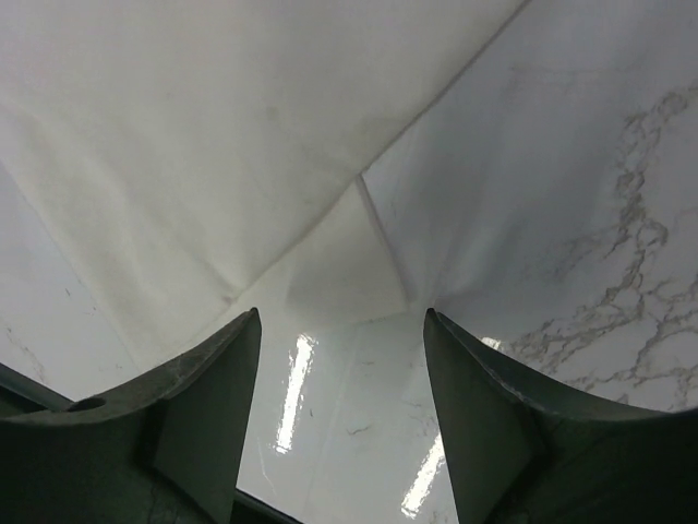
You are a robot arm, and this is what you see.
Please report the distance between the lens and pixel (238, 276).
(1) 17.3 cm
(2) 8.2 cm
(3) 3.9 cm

1

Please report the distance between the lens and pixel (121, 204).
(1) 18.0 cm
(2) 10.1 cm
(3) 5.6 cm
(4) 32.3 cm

1

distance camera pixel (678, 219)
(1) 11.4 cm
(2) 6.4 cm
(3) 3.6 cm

1

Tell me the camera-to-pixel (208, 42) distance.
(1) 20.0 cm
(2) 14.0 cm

2

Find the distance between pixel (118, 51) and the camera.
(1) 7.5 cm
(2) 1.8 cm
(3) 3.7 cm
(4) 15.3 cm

4

